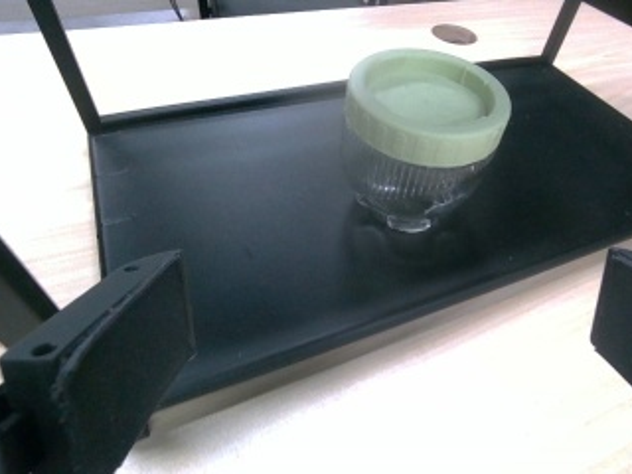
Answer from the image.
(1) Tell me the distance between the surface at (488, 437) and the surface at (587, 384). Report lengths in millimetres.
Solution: Roughly 60 millimetres.
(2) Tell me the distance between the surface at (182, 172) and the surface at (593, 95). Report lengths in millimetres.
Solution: Roughly 343 millimetres.
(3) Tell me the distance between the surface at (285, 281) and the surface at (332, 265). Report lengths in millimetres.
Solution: Roughly 26 millimetres.
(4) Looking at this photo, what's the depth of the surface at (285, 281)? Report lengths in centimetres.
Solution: About 21.5 centimetres.
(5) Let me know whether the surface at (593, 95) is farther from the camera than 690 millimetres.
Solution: No
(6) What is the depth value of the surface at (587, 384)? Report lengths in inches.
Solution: I'd estimate 7.6 inches.
